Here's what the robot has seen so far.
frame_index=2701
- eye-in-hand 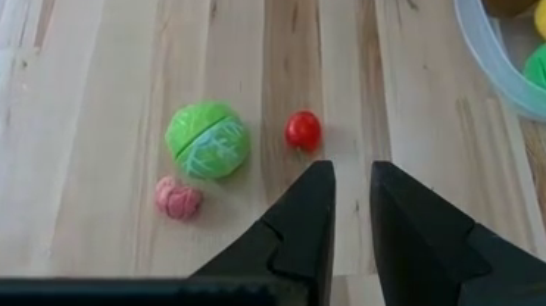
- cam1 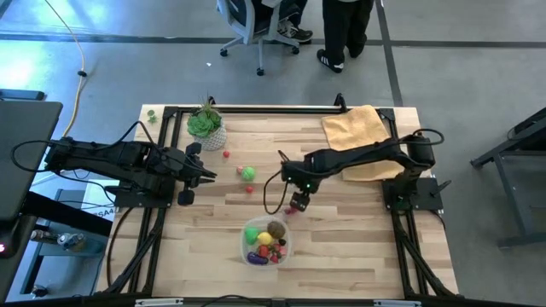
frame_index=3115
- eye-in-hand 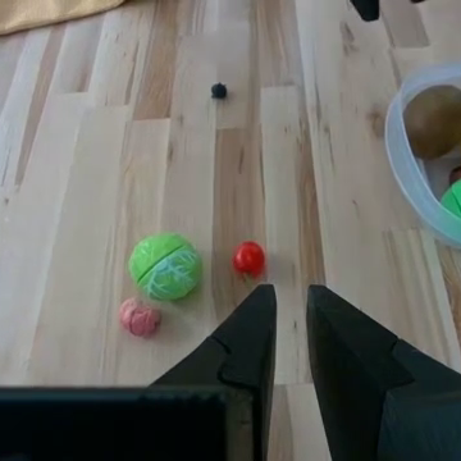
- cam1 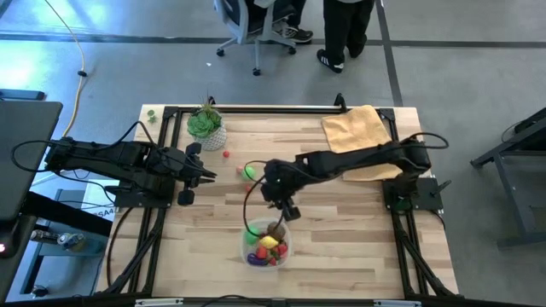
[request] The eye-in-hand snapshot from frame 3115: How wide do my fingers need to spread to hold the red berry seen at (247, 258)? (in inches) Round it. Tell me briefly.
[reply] About 1 inch.
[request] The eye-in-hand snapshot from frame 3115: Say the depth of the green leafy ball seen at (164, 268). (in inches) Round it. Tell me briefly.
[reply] Its depth is about 11 inches.
